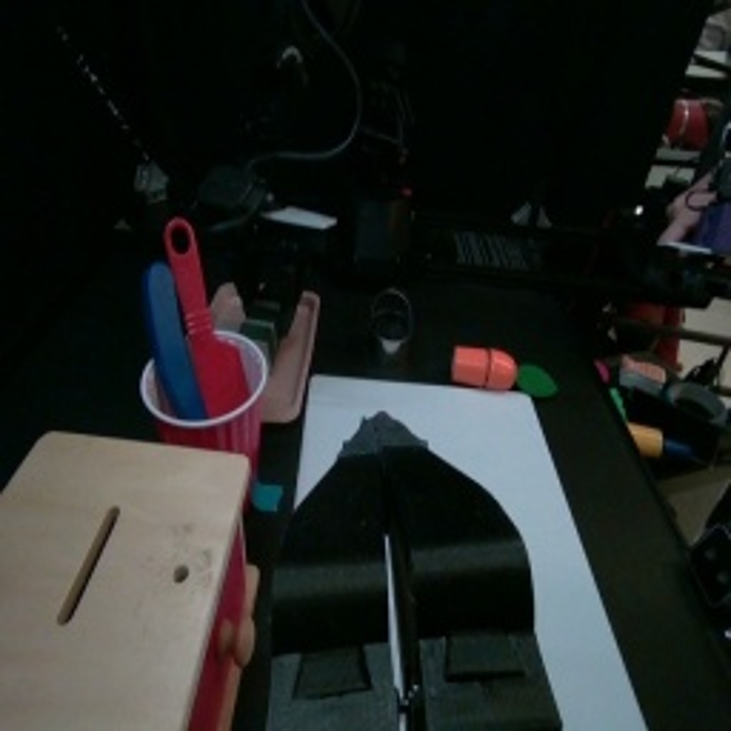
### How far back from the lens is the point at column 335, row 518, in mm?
about 94 millimetres

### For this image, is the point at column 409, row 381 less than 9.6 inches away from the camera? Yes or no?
no

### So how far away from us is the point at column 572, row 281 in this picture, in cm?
about 75.3 centimetres

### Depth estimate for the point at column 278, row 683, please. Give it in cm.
about 7.3 centimetres

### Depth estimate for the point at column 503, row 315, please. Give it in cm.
about 69.0 centimetres

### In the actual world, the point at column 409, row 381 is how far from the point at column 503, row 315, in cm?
about 20.9 centimetres

